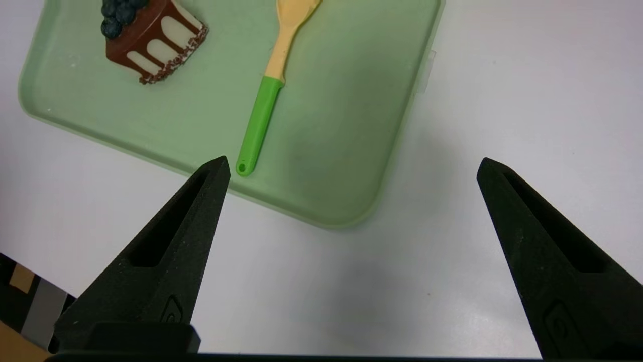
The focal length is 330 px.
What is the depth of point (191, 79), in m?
0.281
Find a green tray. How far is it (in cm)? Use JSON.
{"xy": [175, 121], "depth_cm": 28.1}
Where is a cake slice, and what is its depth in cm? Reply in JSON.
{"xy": [154, 34], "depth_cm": 24.9}
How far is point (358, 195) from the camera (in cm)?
23.0
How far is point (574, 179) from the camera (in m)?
0.195
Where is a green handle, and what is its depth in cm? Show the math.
Pixel: (271, 86)
Opposite edges: (240, 175), (274, 78)
Size in pixels = √((274 - 240)² + (175 - 78)²) = 103 px
Real size ≈ 7.7 cm
Depth = focal length × real size / size in pixels = 330 × 7.7 / 103 = 24.7 cm
